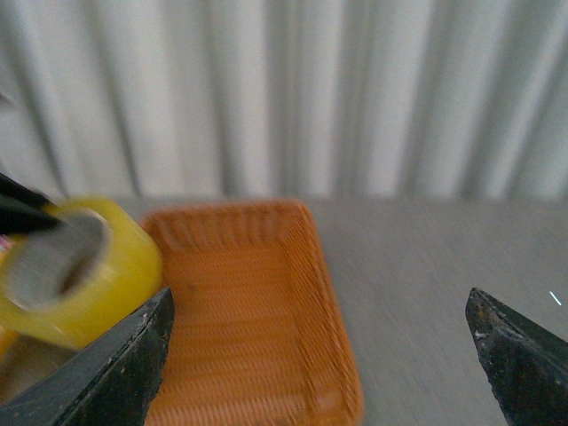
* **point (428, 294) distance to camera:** 47.9 cm
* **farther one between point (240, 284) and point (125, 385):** point (240, 284)
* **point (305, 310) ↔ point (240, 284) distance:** 10.4 cm
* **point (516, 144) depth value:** 63.9 cm
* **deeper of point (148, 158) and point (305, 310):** point (148, 158)
